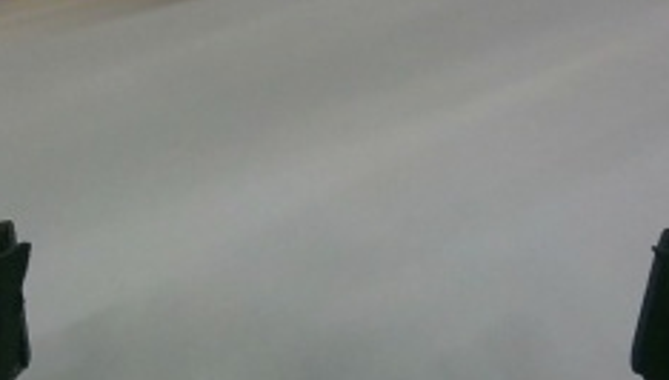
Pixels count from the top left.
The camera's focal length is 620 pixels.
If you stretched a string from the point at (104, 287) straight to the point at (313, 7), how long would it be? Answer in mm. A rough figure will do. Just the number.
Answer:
150
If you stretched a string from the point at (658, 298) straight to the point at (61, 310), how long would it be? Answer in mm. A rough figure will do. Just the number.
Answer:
128
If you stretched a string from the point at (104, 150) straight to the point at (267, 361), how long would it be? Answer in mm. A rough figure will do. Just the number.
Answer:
86
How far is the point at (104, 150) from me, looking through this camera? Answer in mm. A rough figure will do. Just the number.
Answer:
186
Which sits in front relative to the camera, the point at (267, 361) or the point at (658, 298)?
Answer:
point at (658, 298)
